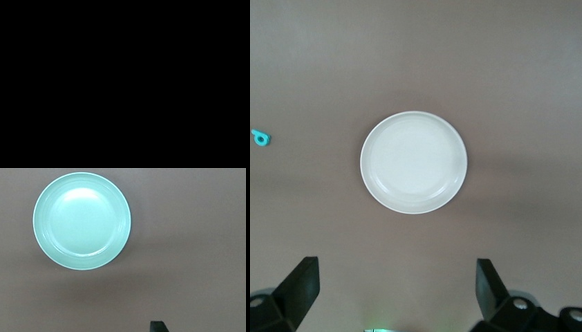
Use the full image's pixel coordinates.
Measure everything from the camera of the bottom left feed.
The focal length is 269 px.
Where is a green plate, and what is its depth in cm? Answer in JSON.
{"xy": [81, 220], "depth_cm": 55.2}
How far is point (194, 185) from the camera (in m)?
0.55
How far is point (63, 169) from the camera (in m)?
0.55
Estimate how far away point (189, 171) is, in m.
0.54
